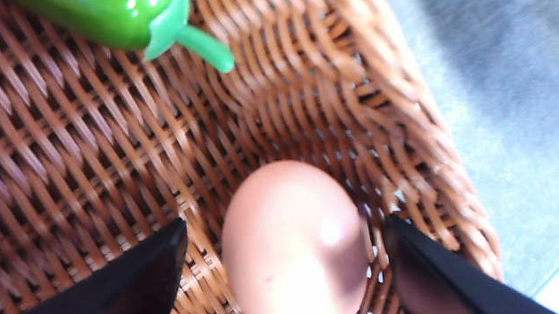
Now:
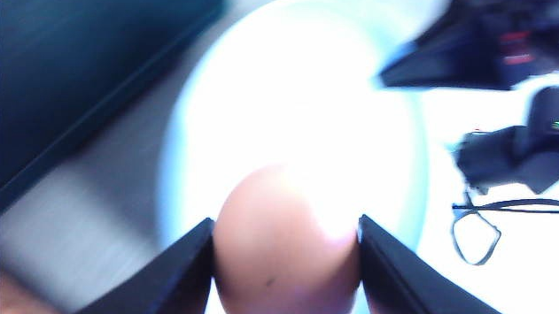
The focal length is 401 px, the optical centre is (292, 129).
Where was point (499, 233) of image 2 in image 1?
out of view
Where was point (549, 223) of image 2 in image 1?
out of view
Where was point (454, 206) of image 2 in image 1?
out of view
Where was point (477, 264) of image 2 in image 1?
out of view
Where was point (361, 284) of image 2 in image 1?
on the gripper
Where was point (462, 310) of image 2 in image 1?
on the gripper
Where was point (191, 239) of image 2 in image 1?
on the gripper
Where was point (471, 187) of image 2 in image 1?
out of view
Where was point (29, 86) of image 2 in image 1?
out of view
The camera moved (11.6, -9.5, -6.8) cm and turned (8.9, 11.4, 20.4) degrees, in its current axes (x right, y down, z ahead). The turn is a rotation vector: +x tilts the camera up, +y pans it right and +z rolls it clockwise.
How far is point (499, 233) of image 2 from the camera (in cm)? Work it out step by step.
Match in image 1: out of view, so can't triangulate
Estimated depth ≈ 45.7 cm
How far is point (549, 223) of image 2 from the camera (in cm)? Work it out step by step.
Match in image 1: out of view, so can't triangulate
Estimated depth ≈ 51.4 cm
